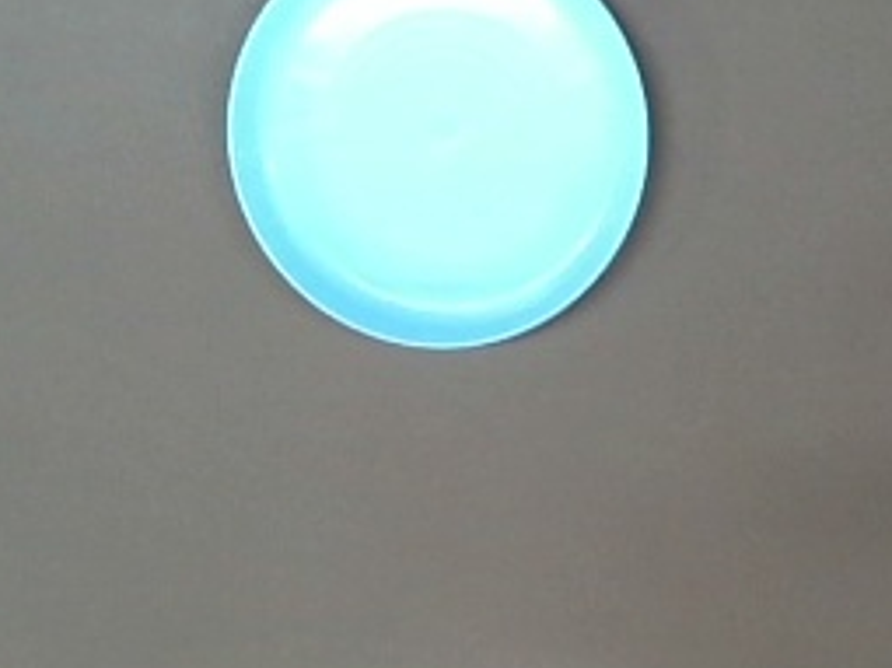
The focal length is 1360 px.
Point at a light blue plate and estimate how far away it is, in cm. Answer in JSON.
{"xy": [435, 92], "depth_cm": 59.8}
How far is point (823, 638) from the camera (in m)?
0.644
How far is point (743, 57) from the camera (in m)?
0.595
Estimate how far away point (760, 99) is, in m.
0.598
